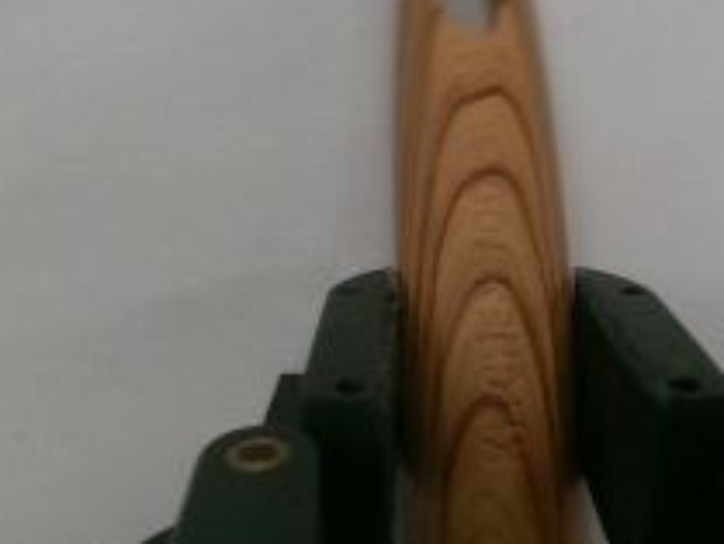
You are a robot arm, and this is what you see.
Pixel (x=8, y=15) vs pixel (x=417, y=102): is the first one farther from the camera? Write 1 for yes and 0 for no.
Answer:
1
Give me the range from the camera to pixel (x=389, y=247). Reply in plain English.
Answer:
Maybe 10.6 centimeters.
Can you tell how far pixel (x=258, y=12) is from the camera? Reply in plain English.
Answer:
It's 12.0 centimeters away.
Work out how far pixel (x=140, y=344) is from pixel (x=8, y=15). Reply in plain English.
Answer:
About 5.6 centimeters.
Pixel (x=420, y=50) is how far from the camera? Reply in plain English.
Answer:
Pixel (x=420, y=50) sits about 9.5 centimeters away.
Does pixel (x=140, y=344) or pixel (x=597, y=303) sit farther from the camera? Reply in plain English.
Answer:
I'd go with pixel (x=140, y=344).
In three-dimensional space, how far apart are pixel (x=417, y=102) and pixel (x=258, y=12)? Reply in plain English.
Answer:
It's about 4.1 centimeters.
